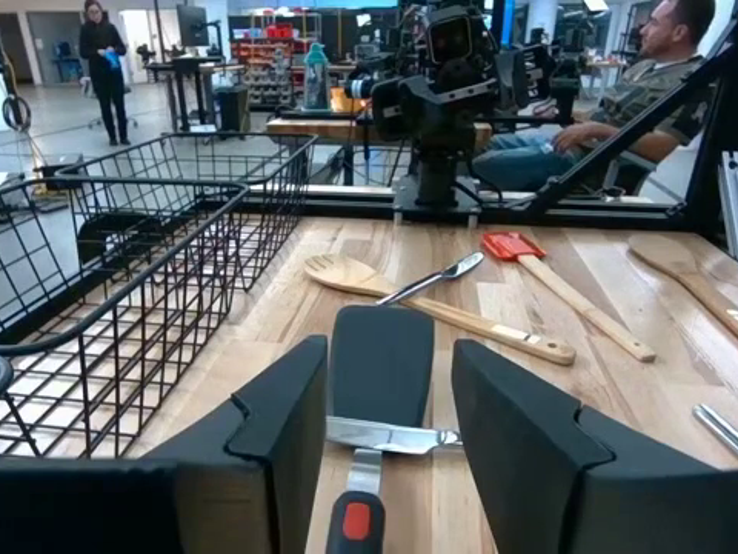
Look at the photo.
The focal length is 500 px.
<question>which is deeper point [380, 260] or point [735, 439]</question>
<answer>point [380, 260]</answer>
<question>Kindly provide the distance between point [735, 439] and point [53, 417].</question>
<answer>about 16.5 in</answer>
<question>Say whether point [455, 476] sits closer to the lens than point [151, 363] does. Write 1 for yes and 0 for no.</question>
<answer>1</answer>
